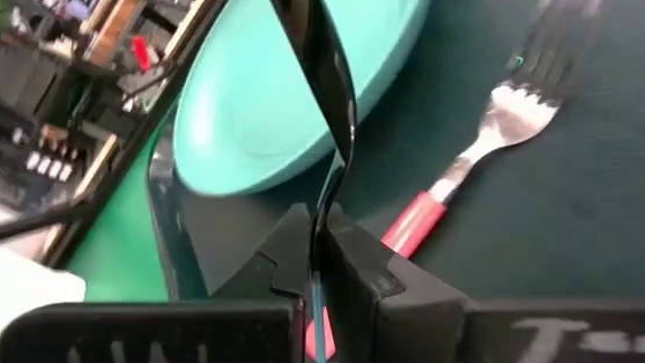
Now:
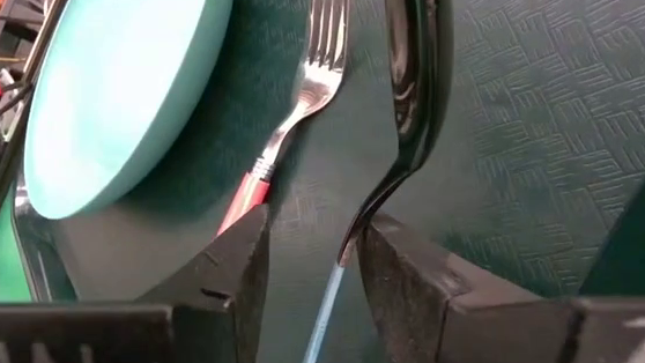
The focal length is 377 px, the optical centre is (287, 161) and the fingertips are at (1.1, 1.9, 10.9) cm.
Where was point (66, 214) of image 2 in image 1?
[215, 193]
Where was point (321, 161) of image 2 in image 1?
[514, 197]
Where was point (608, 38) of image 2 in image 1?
out of view
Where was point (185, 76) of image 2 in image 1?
[367, 92]
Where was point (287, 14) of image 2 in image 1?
[481, 38]
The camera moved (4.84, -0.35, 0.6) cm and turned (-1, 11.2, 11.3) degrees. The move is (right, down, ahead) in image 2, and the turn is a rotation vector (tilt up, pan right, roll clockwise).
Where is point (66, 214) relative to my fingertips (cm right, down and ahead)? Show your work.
Same point in image 1: (215, 193)
Lens distortion: small
With the camera's turn undone = (215, 193) rotated by (1, -11.2, -11.3) degrees = (143, 210)
Shift in x = 143 - 66 = 77 px
Pixels from centre = 143 - 287 = -144 px
Depth = (focal length · move right - pixels from centre · move ahead) / shift = (377 · 4.84 - (-144) · 0.6) / 77 = (1824.68 - (-86.4)) / 77 = 1911.08 / 77 = 24.8 cm
Right of the camera ≈ -14.7 cm
Down from the camera ≈ 3.5 cm
From the fingertips = (right, down, depth) - fingertips = (-14.7, 3.5, 24.8) - (1.1, 1.9, 10.9) = (-15.8, 1.6, 13.9) cm
Between the fingers? no
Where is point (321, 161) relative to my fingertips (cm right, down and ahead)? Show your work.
Same point in image 1: (514, 197)
Lens distortion: small
With the camera's turn undone = (514, 197) rotated by (1, -11.2, -11.3) degrees = (425, 153)
Shift in x = 425 - 321 = 104 px
Pixels from centre = 425 - 287 = 138 px
Depth = (focal length · move right - pixels from centre · move ahead) / shift = (377 · 4.84 - 138 · 0.6) / 104 = (1824.68 - 82.8) / 104 = 1741.88 / 104 = 16.7 cm
Right of the camera = (x - centre x) · depth / focal length = (321 - 287) · 16.7 / 377 = 1.5 cm
Down from the camera = (y - centre y) · depth / focal length = (161 - 161) · 16.7 / 377 = 0.0 cm
From the fingertips = (right, down, depth) - fingertips = (1.5, 0.0, 16.7) - (1.1, 1.9, 10.9) = (0.4, -1.9, 5.8) cm
Between the fingers? no
